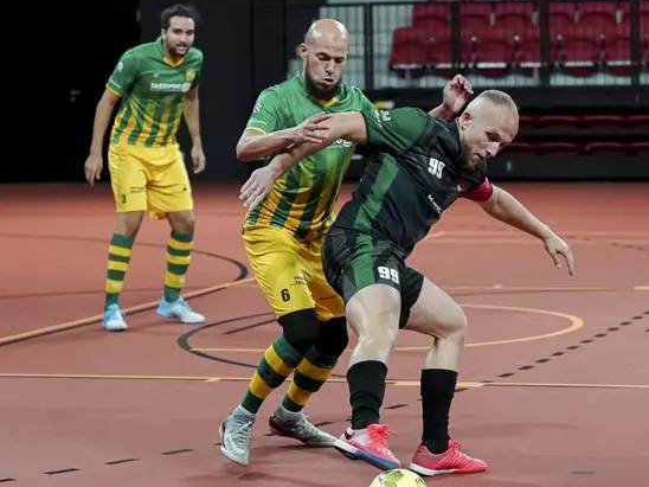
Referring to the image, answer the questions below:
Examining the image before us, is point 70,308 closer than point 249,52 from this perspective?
Yes

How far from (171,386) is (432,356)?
243cm

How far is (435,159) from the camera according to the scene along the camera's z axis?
606 cm

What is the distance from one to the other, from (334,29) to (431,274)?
705 cm

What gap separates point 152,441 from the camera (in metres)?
6.80

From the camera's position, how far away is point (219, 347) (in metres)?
9.48

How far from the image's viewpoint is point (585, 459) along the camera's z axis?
627 centimetres

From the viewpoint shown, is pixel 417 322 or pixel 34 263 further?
pixel 34 263

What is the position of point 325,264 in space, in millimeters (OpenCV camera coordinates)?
(2, 85, 6156)

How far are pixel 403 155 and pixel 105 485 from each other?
1.72 metres

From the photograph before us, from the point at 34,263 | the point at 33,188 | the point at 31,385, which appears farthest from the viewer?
the point at 33,188

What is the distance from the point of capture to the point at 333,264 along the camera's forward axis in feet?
19.9

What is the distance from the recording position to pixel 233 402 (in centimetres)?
769

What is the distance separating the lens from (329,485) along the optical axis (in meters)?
5.96

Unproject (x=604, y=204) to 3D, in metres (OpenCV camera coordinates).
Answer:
(3.75, -0.52, 20.64)

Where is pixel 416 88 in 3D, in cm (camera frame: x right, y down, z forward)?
(146, -247, 2464)

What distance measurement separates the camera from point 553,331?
989cm

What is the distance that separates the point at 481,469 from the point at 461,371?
2.41m

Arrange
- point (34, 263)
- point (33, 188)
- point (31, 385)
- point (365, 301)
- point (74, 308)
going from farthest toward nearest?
point (33, 188) > point (34, 263) > point (74, 308) > point (31, 385) > point (365, 301)

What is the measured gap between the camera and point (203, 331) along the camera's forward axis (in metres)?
10.2

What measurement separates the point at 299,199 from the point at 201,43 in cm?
2198

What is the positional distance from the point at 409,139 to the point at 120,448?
1.88 meters

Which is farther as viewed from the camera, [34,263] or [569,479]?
[34,263]
